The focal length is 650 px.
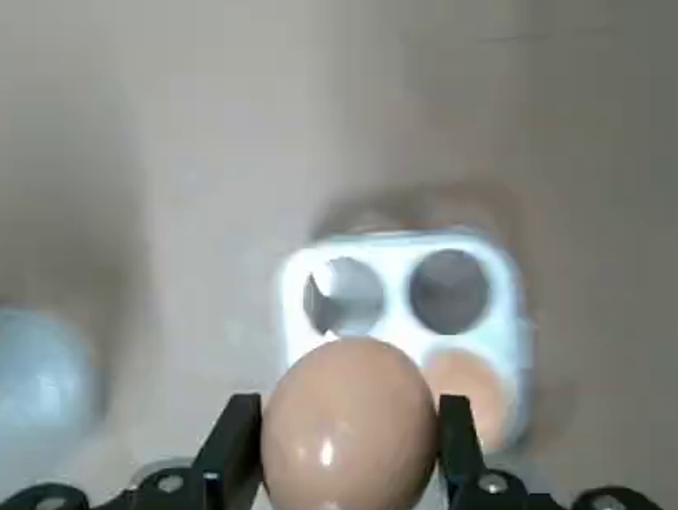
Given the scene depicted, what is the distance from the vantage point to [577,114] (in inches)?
11.28

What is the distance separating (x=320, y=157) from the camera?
30.7 centimetres

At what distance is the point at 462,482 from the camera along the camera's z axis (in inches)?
4.42

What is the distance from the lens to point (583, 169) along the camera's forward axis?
0.957ft

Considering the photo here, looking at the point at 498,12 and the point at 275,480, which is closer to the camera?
the point at 275,480

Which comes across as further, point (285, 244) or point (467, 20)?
point (285, 244)

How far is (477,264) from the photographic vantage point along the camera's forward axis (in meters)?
0.29

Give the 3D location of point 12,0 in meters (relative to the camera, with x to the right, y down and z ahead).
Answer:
(-0.154, -0.121, 0.309)

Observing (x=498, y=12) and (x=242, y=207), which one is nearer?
(x=498, y=12)

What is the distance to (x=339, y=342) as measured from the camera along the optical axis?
6.27 inches

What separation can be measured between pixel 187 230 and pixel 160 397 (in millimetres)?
90

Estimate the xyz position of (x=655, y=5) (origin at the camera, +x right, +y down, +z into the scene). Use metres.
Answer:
(0.141, -0.111, 0.272)

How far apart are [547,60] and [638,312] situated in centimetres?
12.8

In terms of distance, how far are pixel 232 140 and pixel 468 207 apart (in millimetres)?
117

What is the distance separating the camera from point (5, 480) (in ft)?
0.92

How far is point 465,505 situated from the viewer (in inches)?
4.05

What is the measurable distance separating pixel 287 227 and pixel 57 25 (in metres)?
0.14
